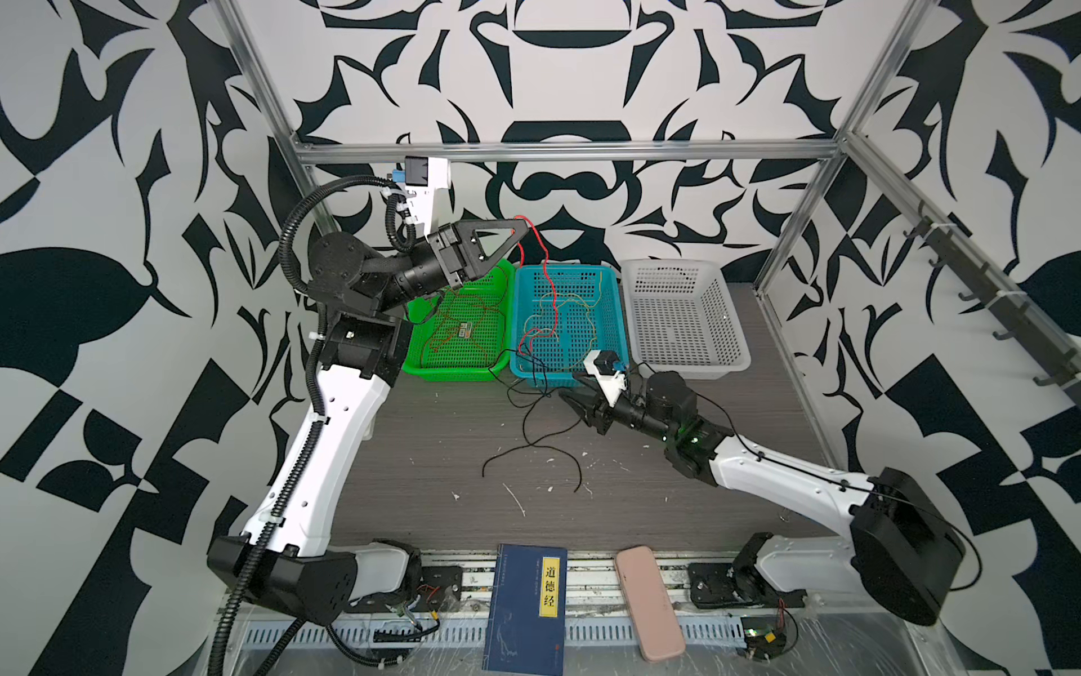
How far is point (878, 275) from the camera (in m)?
0.862
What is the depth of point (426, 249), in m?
0.477
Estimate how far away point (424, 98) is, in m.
0.883
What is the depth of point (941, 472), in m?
0.720
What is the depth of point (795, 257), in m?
1.149
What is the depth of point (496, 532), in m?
0.822
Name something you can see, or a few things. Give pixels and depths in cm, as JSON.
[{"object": "blue book", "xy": [526, 634], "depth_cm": 69.8}, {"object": "white plastic basket", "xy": [683, 318], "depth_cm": 116.3}, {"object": "small circuit board", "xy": [760, 634], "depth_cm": 72.0}, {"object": "pink case", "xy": [660, 636], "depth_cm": 69.3}]
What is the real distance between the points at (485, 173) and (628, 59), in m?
0.388
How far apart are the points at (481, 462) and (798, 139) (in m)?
1.001
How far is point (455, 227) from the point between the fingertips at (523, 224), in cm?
7.8
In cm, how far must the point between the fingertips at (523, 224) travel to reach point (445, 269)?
10.8
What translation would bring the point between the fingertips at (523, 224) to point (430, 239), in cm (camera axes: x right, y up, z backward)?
-9.5, -2.8, 4.9
